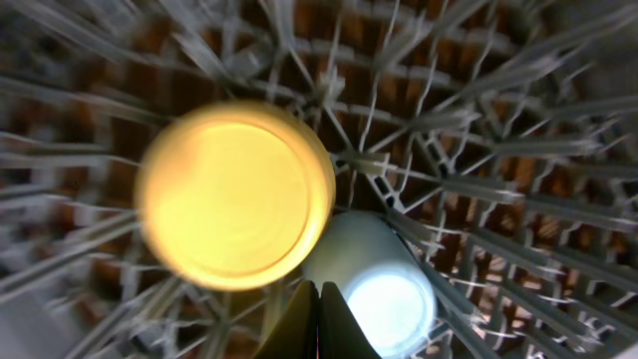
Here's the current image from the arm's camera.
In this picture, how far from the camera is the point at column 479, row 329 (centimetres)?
Somewhere near 27.4 centimetres.
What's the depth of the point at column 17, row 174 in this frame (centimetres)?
Its depth is about 23.0 centimetres.
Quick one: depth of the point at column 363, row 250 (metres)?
Approximately 0.179 metres.
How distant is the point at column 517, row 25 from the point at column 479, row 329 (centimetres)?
That's roughly 25.2 centimetres.
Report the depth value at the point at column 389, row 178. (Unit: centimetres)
About 25.6 centimetres from the camera.
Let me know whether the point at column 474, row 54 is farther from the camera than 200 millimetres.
Yes
